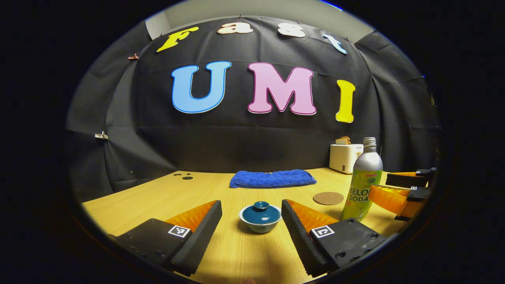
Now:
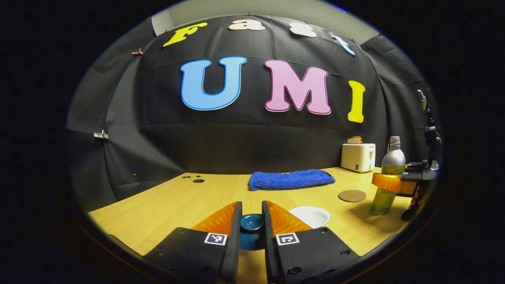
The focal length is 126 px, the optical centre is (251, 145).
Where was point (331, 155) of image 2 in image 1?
[319, 155]
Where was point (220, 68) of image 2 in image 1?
[206, 73]
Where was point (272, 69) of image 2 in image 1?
[256, 72]
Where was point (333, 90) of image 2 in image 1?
[320, 90]
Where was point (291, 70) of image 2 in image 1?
[275, 71]
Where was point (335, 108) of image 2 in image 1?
[321, 108]
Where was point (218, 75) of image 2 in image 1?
[204, 80]
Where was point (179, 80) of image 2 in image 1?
[170, 85]
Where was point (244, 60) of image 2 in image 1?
[229, 64]
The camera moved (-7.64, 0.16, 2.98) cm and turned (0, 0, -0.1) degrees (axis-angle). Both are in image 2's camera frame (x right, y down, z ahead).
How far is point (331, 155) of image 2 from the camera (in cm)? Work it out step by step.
In image 1: (319, 155)
Lens distortion: too large to triangulate
Depth by eye ≈ 61.3 cm
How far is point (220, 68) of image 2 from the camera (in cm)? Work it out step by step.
In image 1: (206, 73)
Lens distortion: too large to triangulate
Depth by eye ≈ 48.7 cm
